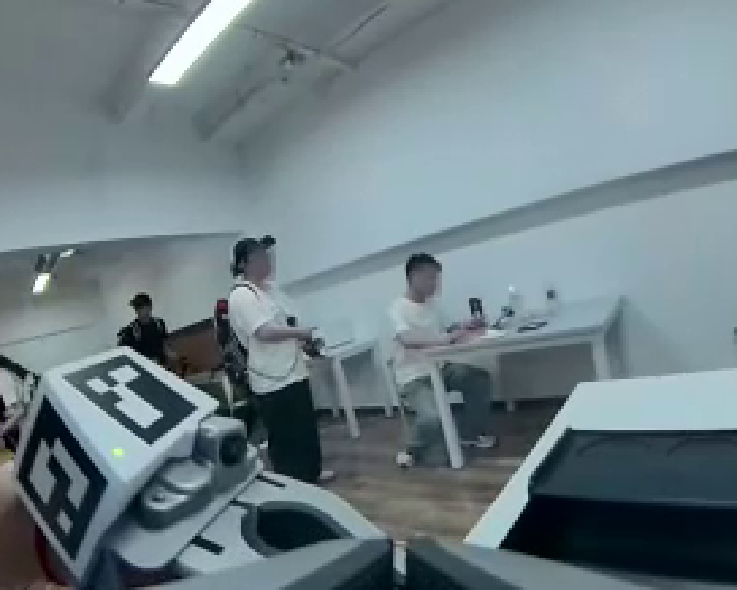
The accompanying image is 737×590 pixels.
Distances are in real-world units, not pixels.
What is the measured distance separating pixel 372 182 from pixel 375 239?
45.6 cm

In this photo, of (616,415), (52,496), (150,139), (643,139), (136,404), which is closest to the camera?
(52,496)

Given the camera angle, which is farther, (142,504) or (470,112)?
(470,112)

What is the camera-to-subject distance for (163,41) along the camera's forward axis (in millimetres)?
2705

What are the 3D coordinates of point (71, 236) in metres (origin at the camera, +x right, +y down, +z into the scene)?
(-2.328, -0.496, 2.890)

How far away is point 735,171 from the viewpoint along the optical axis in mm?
1820

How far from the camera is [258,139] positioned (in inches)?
157.02

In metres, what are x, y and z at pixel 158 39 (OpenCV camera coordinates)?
(-1.544, -1.900, 2.660)

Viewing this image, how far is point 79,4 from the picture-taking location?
2.104 m

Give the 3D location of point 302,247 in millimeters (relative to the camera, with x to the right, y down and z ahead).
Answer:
(-621, -448, 3855)

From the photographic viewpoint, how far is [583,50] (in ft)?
7.137

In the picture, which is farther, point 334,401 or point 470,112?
point 334,401

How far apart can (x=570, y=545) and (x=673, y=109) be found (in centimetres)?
257.9

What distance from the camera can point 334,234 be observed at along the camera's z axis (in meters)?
3.595

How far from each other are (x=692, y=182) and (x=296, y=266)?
323.8 centimetres

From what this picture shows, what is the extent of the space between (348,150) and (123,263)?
477.5 cm

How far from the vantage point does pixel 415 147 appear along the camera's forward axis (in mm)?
2989

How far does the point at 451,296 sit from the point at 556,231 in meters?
0.924

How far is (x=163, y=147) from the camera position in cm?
356.6

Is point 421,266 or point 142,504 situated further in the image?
point 421,266

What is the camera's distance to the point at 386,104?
121.20 inches

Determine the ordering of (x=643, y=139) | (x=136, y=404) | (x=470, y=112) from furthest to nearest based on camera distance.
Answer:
(x=470, y=112)
(x=643, y=139)
(x=136, y=404)

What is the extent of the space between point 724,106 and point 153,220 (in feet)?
13.791
